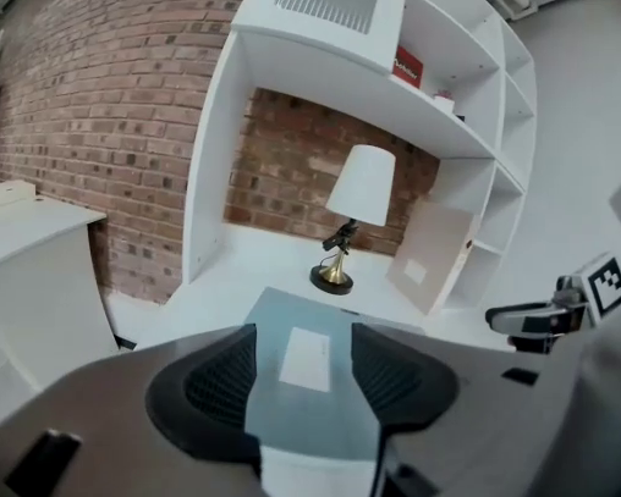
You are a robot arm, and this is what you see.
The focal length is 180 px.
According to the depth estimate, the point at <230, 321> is 311 mm from the camera.
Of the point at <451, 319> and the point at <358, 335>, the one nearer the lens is the point at <358, 335>.
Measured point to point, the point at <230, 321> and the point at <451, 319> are 638 mm apart.
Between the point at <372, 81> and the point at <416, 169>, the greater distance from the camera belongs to the point at <416, 169>.
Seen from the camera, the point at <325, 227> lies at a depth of 684 mm.
